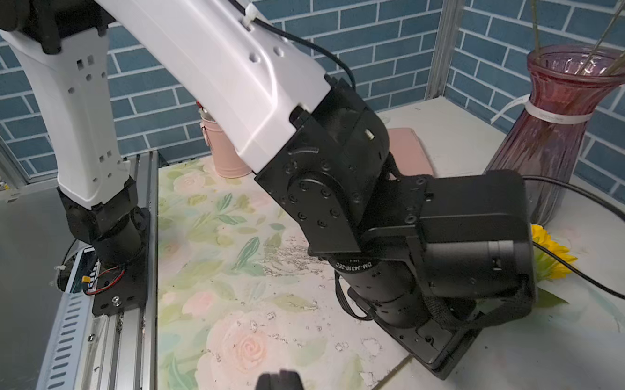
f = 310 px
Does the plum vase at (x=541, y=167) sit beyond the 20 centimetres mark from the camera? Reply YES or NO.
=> YES
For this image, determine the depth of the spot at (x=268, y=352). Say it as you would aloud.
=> Thirty-seven centimetres
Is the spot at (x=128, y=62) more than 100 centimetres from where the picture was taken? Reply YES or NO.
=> NO
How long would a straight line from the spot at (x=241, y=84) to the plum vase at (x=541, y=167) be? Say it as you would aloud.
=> Forty-two centimetres
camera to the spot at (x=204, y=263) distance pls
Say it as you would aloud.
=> Forty-seven centimetres
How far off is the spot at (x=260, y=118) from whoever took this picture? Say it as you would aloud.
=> Eighteen centimetres
